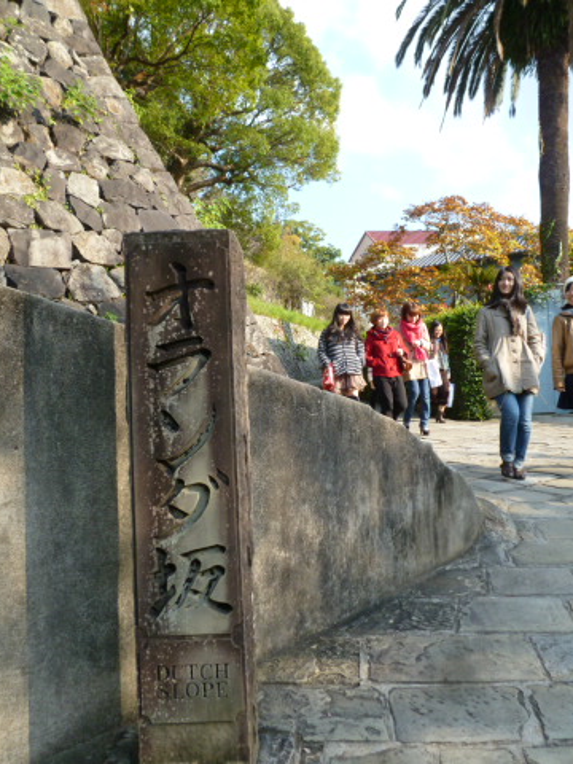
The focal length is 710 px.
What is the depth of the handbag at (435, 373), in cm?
875.0
